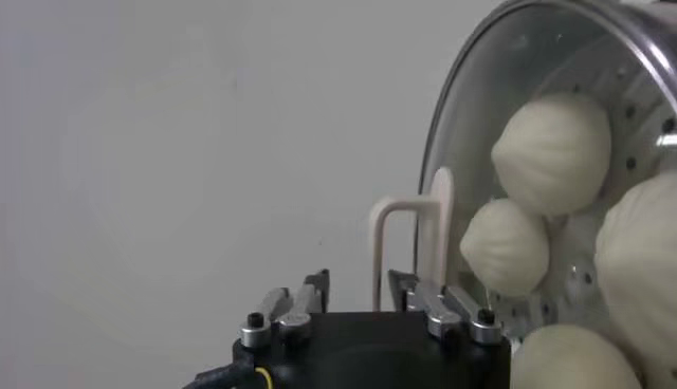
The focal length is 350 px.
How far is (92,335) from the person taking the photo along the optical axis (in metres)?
0.52

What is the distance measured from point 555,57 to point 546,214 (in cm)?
10.1

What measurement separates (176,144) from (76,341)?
1.114 ft

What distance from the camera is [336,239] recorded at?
1.706 feet

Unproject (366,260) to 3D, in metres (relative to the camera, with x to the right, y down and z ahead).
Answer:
(0.037, 0.094, 0.524)

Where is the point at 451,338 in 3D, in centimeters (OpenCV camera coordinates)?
(4.7, 6.0, 14.8)

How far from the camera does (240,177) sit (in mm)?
507

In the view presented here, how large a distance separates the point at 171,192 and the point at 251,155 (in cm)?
12.9

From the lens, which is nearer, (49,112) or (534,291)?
(534,291)

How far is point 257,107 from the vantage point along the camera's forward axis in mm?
498

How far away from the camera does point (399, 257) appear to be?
526mm

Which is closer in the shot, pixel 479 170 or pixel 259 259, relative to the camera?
pixel 479 170

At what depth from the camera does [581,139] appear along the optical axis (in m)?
0.20

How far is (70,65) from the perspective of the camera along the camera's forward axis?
487 millimetres

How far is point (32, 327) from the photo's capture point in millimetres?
519

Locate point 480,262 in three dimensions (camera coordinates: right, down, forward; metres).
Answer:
(0.108, 0.050, 0.270)

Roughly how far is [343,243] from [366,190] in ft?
0.28

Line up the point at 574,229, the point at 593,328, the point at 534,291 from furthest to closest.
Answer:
the point at 534,291 > the point at 574,229 > the point at 593,328

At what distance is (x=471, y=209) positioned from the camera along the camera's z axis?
0.31 metres

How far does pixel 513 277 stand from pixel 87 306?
23.03 inches

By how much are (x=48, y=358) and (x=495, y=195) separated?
669 mm

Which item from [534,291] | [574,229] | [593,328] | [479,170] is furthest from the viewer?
[479,170]

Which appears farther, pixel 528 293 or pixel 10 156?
pixel 10 156
